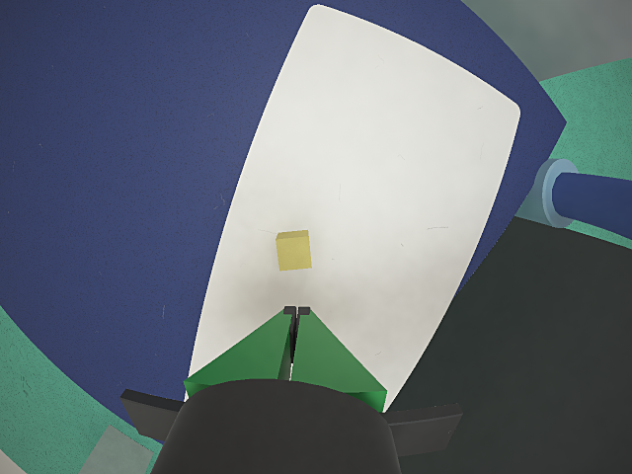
Estimate the distance that separates the point at (577, 223) and the cube @ (293, 250). [inches] Number only. -> 55
depth of the cube @ (293, 250)
[inches] Number only. -> 10
In terms of distance from the camera, by what margin does the point at (577, 223) exceed the point at (536, 122)? [inches] Number only. -> 27
camera to the point at (293, 120) distance pls
[inches] Number only. -> 11
